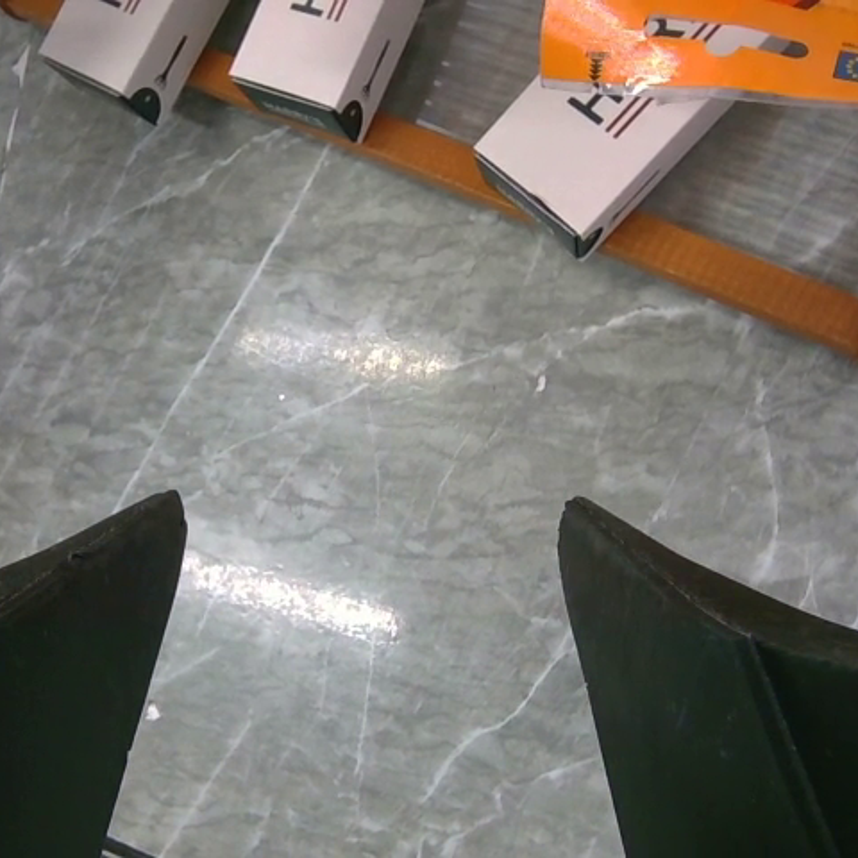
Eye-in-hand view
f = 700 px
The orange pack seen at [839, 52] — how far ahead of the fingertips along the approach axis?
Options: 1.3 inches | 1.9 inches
1.9 inches
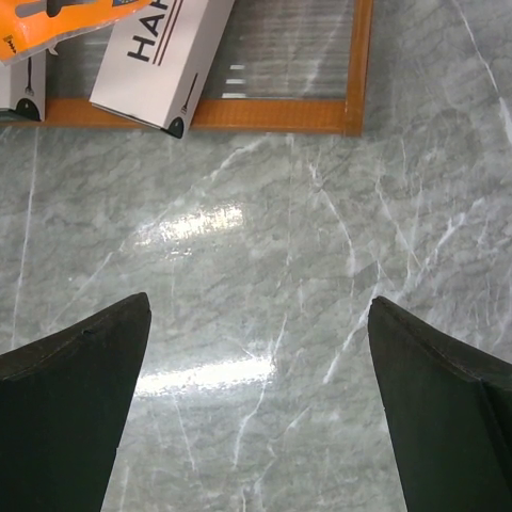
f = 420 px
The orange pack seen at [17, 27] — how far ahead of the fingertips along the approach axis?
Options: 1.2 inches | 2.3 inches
2.3 inches
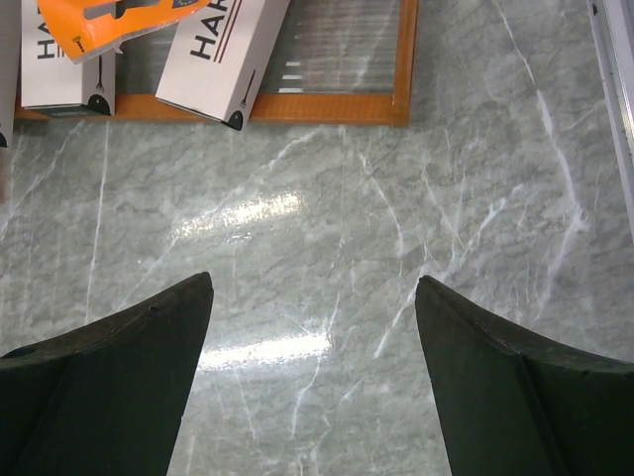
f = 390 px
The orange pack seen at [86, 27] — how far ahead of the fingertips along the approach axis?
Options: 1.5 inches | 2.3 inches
2.3 inches
